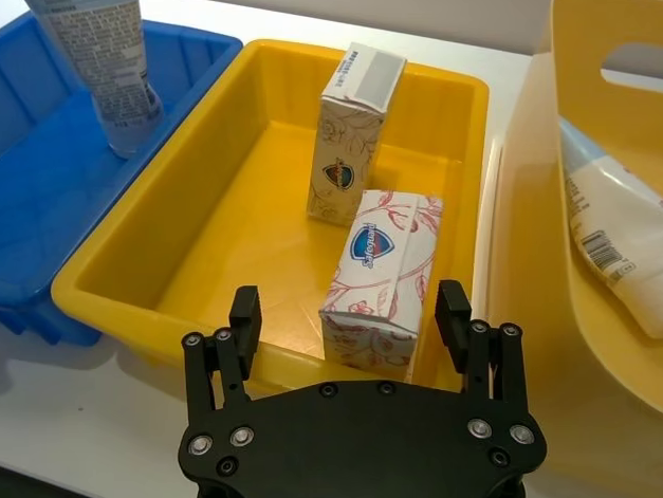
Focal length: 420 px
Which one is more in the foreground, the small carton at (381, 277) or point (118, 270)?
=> The small carton at (381, 277), I think.
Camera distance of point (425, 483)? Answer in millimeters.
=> Roughly 95 millimeters from the viewpoint.
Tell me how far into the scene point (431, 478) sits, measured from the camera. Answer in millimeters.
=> Looks like 96 millimeters.
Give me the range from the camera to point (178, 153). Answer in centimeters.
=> Estimated at 23.5 centimeters.
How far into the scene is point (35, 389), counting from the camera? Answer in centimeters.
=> 22.3 centimeters from the camera.
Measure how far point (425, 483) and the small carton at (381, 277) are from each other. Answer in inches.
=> Best guess: 2.6 inches.
